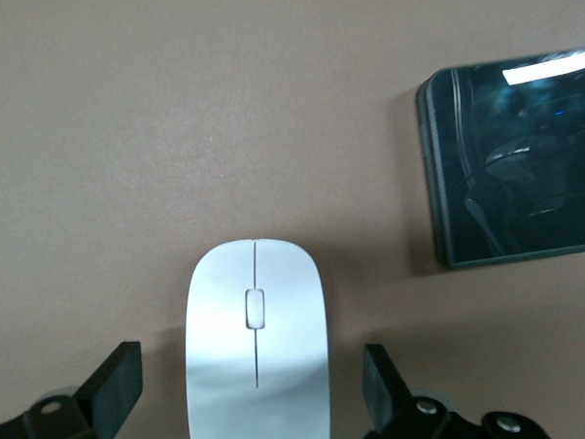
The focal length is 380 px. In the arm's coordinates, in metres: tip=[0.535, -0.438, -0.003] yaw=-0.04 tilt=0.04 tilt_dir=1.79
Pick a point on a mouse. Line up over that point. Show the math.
Mouse: pixel (258, 353)
Where the gripper would land: (253, 352)
Error right in the image ≈ 0.004 m
Error up in the image ≈ 0.010 m
Image right, in the arm's axes = (cos(yaw), sin(yaw)) = (cos(-0.04), sin(-0.04)) = (0.999, -0.040)
Image up, in the arm's axes = (-sin(yaw), cos(yaw)) = (0.040, 0.999)
Move = error right × image right + error up × image up = 0.004 × (0.999, -0.040) + 0.010 × (0.040, 0.999) = (0.004, 0.010) m
Target = tip + move = (0.535, -0.438) + (0.004, 0.010) = (0.539, -0.428) m
Distance to move = √(0.004² + 0.010²) = 0.011 m
Lined up before moving (within 0.02 m)? 0.011 < 0.02, so yes
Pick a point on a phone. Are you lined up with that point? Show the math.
Phone: pixel (507, 162)
Where the gripper would land: (253, 352)
Error right in the image ≈ 0.109 m
Error up in the image ≈ 0.080 m
Image right, in the arm's axes = (cos(yaw), sin(yaw)) = (cos(-0.04), sin(-0.04)) = (0.999, -0.040)
Image up, in the arm's axes = (-sin(yaw), cos(yaw)) = (0.040, 0.999)
Move = error right × image right + error up × image up = 0.109 × (0.999, -0.040) + 0.080 × (0.040, 0.999) = (0.112, 0.076) m
Target = tip + move = (0.535, -0.438) + (0.112, 0.076) = (0.647, -0.362) m
Distance to move = √(0.112² + 0.076²) = 0.135 m
Lined up (within 0.02 m)? 0.135 ≥ 0.02, so no
